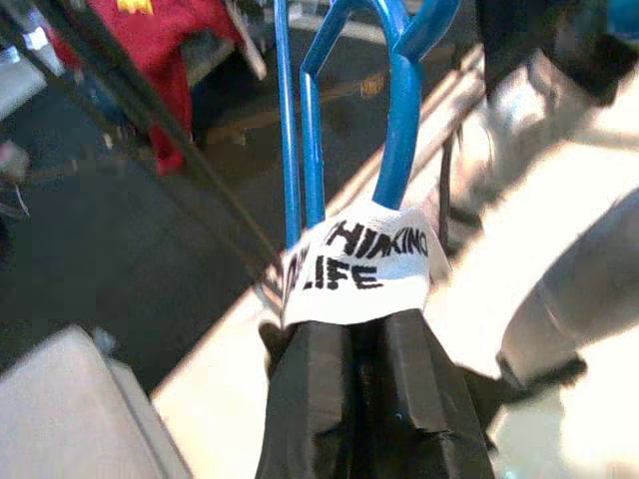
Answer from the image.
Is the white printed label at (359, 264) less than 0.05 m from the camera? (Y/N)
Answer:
N
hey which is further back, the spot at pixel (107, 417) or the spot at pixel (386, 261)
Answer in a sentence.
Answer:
I think the spot at pixel (107, 417).
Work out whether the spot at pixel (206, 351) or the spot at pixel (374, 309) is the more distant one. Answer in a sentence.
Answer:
The spot at pixel (206, 351) is more distant.
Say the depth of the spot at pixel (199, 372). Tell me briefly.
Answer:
About 1.006 m.
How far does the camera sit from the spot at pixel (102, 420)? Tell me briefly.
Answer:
Approximately 0.663 m.
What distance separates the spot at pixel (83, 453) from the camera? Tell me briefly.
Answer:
Around 0.632 m.
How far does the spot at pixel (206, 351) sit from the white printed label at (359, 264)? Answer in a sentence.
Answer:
That's roughly 1.041 m.
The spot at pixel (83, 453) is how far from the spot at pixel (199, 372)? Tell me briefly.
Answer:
~0.380 m
